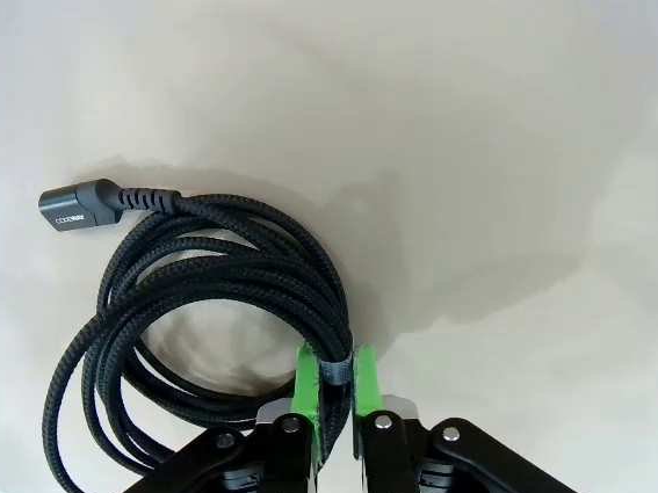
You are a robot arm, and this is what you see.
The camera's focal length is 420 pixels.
Between pixel <7, 81> and pixel <460, 156>, how far is it?
A. 0.09m
B. 0.17m
B.
Is pixel <385, 295> farther from the camera than pixel <449, 92>, or is it the other way around?
A. pixel <449, 92>
B. pixel <385, 295>
B.
Tell me how far it is between pixel <385, 295> and pixel <449, 92>.
A. 0.77m
B. 0.35m
C. 0.07m
D. 0.16m
C.
Depth to pixel <150, 43>, please.
A. 0.38m
B. 0.21m
C. 0.12m
D. 0.07m
C.
How far into the scene is pixel <460, 156>, counting from the camera?
A. 0.22m
B. 0.13m
C. 0.38m
D. 0.64m
B.
Pixel <595, 406> vs pixel <7, 81>, which is nearer the lens?
A. pixel <595, 406>
B. pixel <7, 81>
B.
What's the camera depth reading for pixel <233, 333>?
A. 0.16m
B. 0.35m
A.
